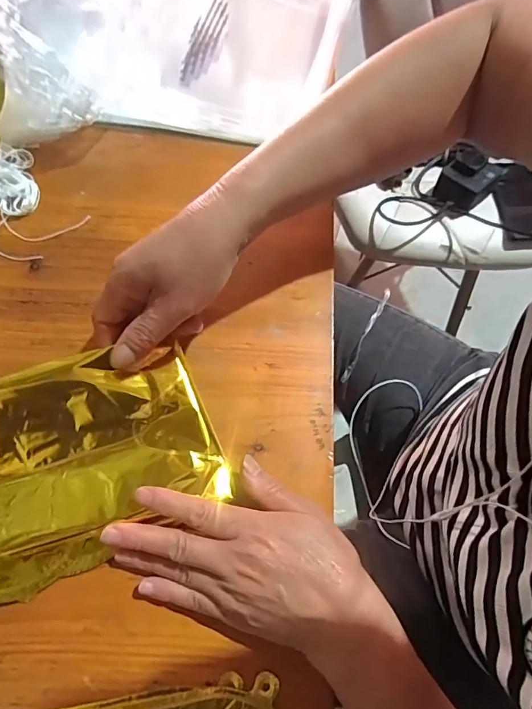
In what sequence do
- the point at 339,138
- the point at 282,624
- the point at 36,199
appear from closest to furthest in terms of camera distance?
1. the point at 282,624
2. the point at 339,138
3. the point at 36,199

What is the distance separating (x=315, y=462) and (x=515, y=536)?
0.434ft

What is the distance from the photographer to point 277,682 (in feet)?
0.826

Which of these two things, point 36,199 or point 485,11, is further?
point 36,199

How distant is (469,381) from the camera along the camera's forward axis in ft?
1.667

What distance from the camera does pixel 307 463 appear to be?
0.315m

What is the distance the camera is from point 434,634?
0.345 metres

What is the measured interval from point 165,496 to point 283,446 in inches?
3.83

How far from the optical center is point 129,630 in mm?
259

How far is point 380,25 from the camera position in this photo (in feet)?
2.752

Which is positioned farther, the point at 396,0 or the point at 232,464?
the point at 396,0

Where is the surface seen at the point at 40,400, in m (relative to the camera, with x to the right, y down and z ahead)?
(-0.157, 0.033, 0.289)

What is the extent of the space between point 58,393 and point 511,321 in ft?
3.841

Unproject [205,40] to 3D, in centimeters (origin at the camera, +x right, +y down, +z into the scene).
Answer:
(-6.2, -30.8, 46.6)

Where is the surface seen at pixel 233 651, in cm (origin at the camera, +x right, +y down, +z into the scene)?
(-2.1, 19.4, 25.9)

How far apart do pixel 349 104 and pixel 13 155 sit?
0.293m

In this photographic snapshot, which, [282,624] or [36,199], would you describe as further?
[36,199]

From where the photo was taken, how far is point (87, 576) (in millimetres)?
269

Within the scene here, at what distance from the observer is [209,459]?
29.7cm

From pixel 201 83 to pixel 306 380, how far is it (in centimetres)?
31.6

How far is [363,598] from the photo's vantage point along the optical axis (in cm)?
24.1

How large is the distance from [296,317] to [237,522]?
0.572 feet

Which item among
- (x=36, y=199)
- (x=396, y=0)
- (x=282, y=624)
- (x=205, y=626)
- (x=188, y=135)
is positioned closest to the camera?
(x=282, y=624)
